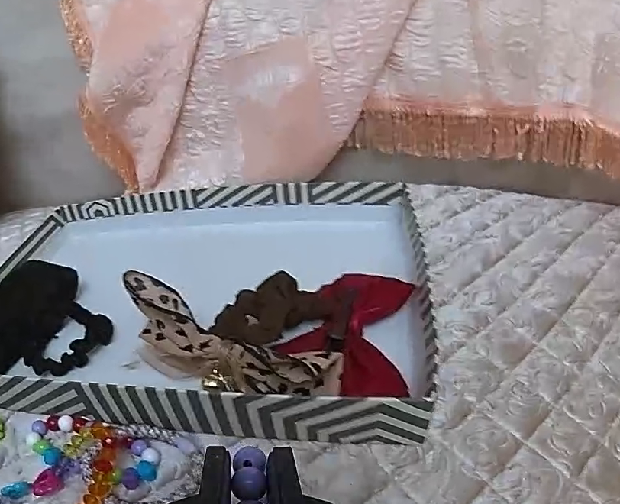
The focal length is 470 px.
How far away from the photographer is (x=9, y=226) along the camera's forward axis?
0.514 meters

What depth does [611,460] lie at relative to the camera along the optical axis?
0.624 feet

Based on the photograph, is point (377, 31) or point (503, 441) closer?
point (503, 441)

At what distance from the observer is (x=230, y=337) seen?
259 millimetres

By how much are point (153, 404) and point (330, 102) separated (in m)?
0.316

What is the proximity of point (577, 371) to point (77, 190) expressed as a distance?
0.596 metres

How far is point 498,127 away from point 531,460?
1.026ft

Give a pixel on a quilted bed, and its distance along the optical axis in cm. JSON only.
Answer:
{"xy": [578, 412], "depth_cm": 21.9}

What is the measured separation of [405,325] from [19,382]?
9.07 inches

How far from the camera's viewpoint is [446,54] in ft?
1.292

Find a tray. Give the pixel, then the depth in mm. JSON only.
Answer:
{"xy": [51, 393], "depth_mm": 220}

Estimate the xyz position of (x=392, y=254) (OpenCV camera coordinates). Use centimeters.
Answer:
(6.3, 0.1, 35.5)

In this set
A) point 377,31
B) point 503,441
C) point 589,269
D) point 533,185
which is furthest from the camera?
point 533,185

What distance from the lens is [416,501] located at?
18.6cm

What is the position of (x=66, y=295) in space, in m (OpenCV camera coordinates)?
(-0.182, 0.028, 0.319)

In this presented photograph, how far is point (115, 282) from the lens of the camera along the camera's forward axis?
1.155 ft

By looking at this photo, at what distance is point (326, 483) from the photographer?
0.198m

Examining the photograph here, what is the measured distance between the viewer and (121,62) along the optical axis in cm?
44.2

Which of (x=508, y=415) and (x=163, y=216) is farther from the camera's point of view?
(x=163, y=216)
